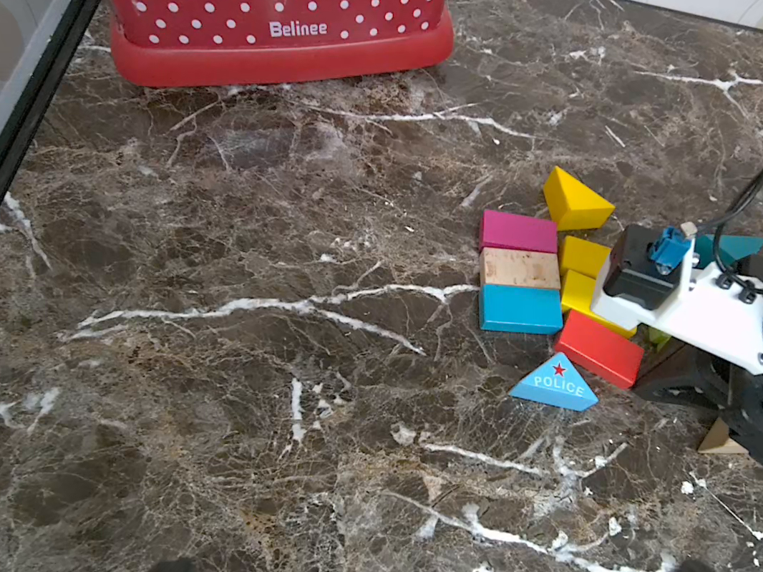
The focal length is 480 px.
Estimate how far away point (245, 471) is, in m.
0.30
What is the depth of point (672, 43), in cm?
52.1
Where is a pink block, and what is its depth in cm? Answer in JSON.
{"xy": [508, 230], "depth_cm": 37.7}
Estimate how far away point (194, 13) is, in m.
0.34
